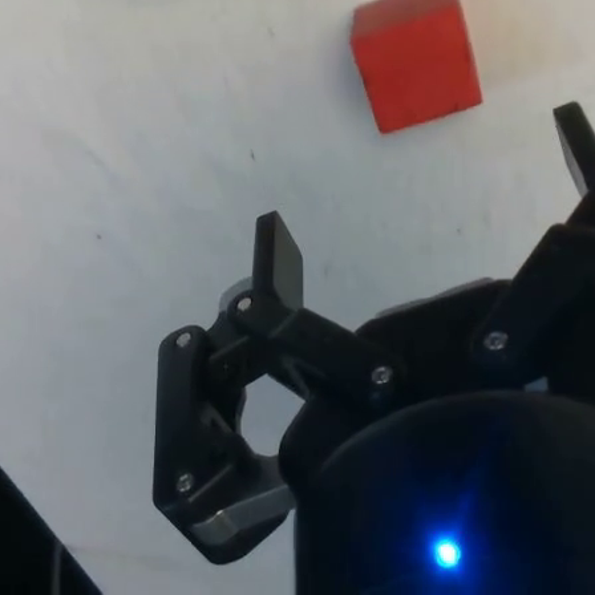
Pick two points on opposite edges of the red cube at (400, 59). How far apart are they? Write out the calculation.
Real size ~ 5.0 cm
Opposite edges: (360, 73), (470, 38)
Size in pixels = sqrt((470 - 360)**2 + (73 - 38)**2) = 115 px
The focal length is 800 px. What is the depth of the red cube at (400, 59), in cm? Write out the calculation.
Distance from the camera = focal length * real size / size in pixels = 800 * 5.0 / 115 = 34.8 cm
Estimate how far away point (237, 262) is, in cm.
49.0
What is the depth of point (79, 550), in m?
0.67
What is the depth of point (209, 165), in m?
0.45
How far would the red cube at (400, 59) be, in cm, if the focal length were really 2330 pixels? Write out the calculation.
Distance from the camera = focal length * real size / size in pixels = 2330 * 5.0 / 115 = 101.3 cm
